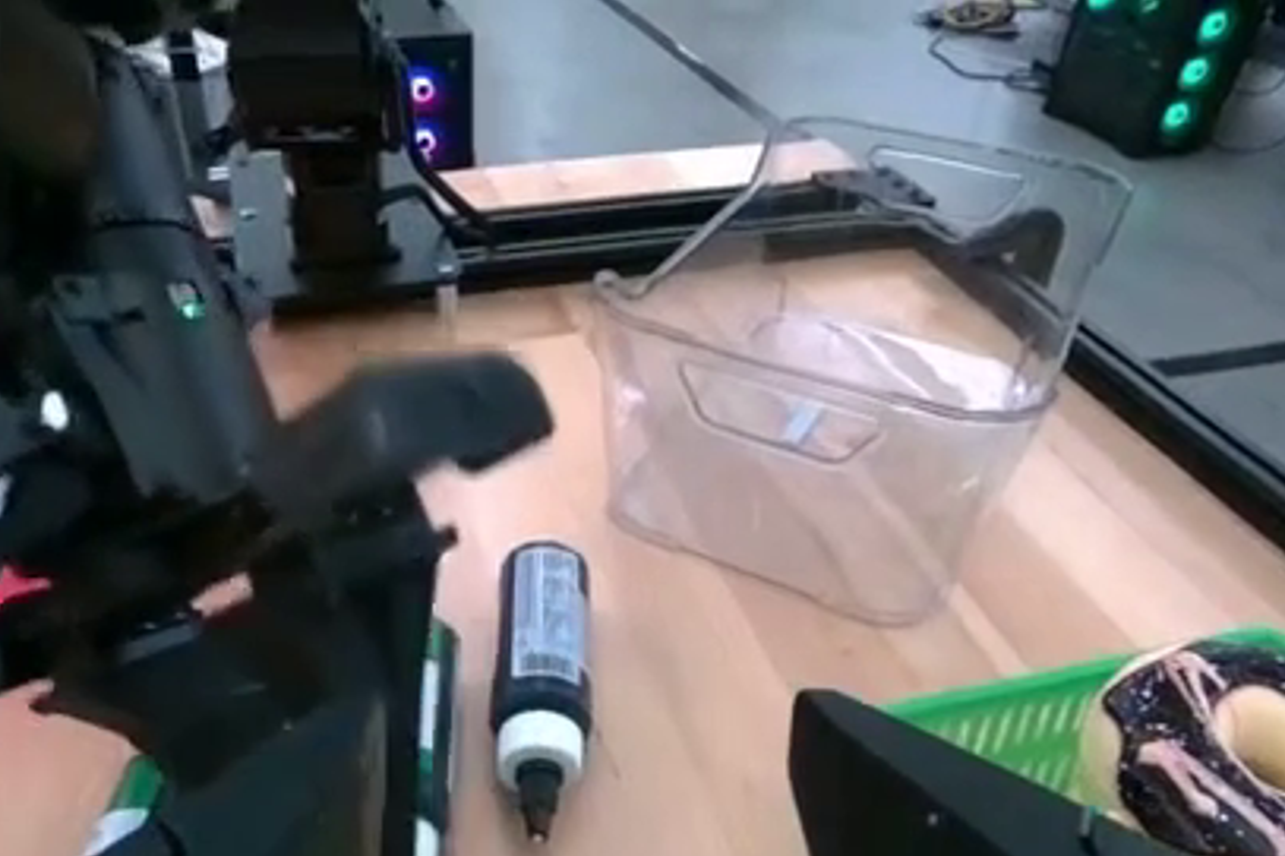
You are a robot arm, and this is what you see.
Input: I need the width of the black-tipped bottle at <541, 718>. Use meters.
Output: 0.03 m.
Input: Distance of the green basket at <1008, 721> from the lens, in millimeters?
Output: 312 mm.
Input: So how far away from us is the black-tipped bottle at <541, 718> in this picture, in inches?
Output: 13 in.
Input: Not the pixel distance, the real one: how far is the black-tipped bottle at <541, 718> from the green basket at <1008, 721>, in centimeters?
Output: 14 cm.
